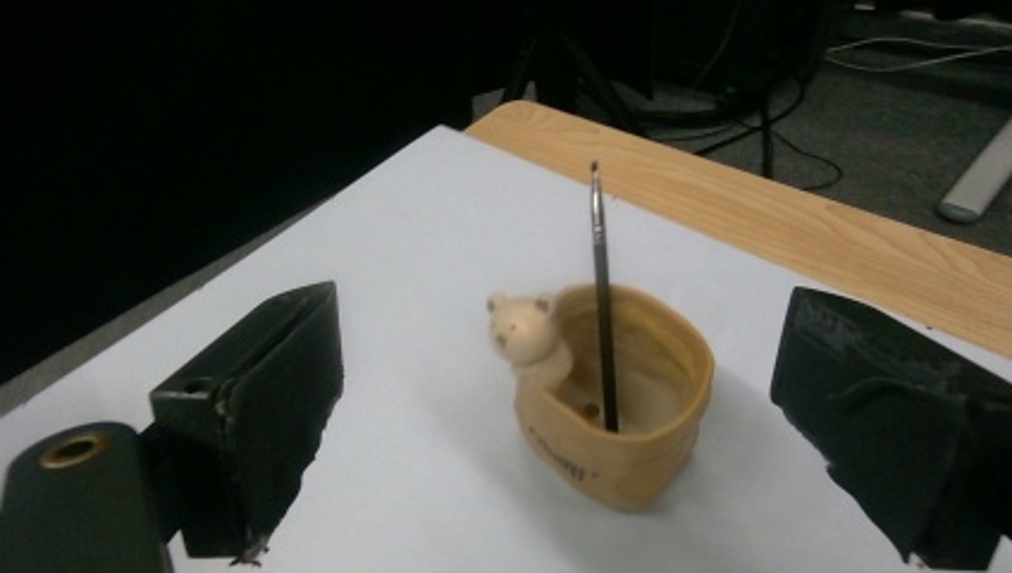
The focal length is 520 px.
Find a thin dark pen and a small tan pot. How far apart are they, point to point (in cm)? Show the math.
Thin dark pen: pixel (602, 280), depth ≈ 22.2 cm
Small tan pot: pixel (619, 466), depth ≈ 19.5 cm
Gap across the image ≈ 7.0 cm
Depth gap = 22.2 - 19.5 = 2.7 cm
Distance = sqrt(gap across the image^2 + depth gap^2) = sqrt(7.0^2 + 2.7^2) = 7.5 cm
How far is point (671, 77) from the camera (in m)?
1.466
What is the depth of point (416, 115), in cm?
123.4
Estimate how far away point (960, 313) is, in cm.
29.2
